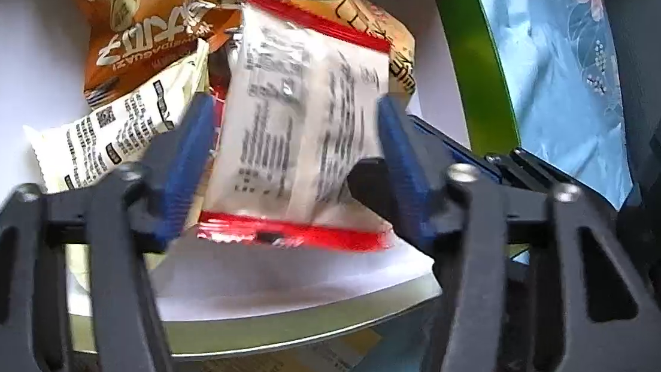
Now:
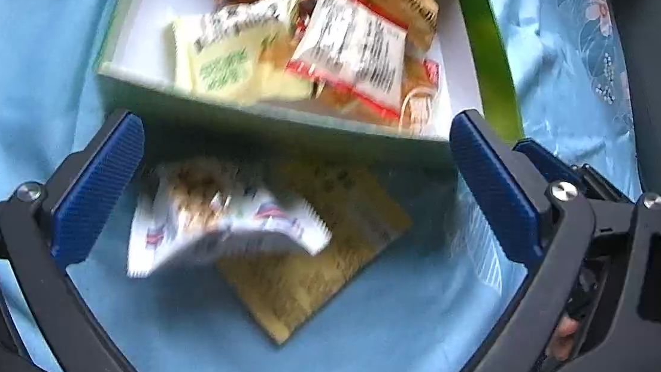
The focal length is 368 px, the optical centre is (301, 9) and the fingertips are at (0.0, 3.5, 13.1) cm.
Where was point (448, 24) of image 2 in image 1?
[426, 50]
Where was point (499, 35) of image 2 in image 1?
[496, 58]
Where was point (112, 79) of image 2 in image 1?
out of view
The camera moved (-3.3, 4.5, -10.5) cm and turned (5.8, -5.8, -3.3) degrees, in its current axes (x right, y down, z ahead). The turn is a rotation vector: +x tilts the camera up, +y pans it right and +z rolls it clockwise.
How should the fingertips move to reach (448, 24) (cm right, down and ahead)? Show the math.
In image 1: (426, 50)
Lens distortion: small
Corrected for the turn = (426, 50) rotated by (-5.8, 5.8, 3.3) degrees = (468, 100)
Disparity in y = 100 - 24 = 76 px
Pixels from centre = 100 - 9 = 91 px
Depth = (focal length · move down - pixels from centre · move ahead) / disparity = (368 · 4.5 - 91 · (-10.5)) / 76 = (1656 - (-955.5)) / 76 = 2611.5 / 76 = 34.4 cm
Right of the camera ≈ 14.7 cm
Down from the camera ≈ 1.5 cm
Offset = (right, down, depth) - fingertips = (14.7, 1.5, 34.4) - (0.0, 3.5, 13.1) = (14.7, -2.0, 21.3) cm
Would closing now pinch that exact spot? no
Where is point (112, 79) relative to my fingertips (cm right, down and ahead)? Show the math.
In image 1: out of view, so can't triangulate
Estimated depth ≈ 13.4 cm
Right of the camera ≈ -7.7 cm
Down from the camera ≈ 2.8 cm
Offset = (right, down, depth) - fingertips = (-7.7, 2.8, 13.4) - (0.0, 3.5, 13.1) = (-7.7, -0.7, 0.3) cm
Would closing now pinch that exact spot? no
